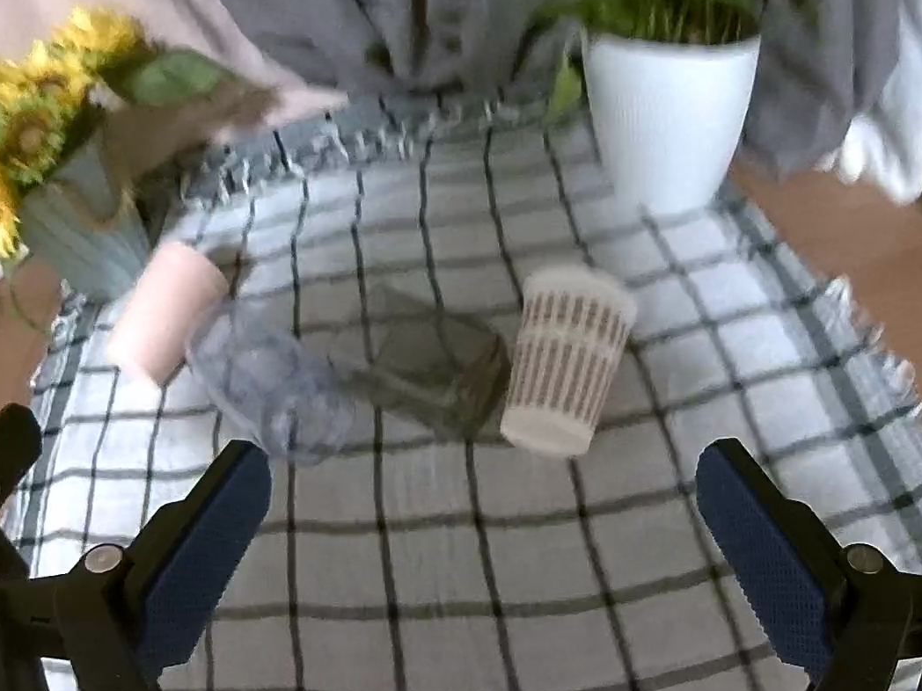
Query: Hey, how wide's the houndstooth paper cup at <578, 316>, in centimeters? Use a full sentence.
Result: The breadth of the houndstooth paper cup at <578, 316> is about 5.8cm.
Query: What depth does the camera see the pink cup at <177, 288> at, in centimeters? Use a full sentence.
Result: The distance between the lens and the pink cup at <177, 288> is 37.5cm.
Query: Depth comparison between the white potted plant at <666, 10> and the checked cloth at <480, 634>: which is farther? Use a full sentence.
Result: Between the white potted plant at <666, 10> and the checked cloth at <480, 634>, the one lying at greater depth is the white potted plant.
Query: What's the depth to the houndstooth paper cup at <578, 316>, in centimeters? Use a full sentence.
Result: The range from the camera to the houndstooth paper cup at <578, 316> is 29.7cm.
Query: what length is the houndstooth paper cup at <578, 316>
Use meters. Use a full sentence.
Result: Tip to tip, the houndstooth paper cup at <578, 316> measures about 0.107m.
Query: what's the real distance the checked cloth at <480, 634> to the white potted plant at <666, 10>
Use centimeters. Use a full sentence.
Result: As the crow flies, the checked cloth at <480, 634> to the white potted plant at <666, 10> is 42.6cm.
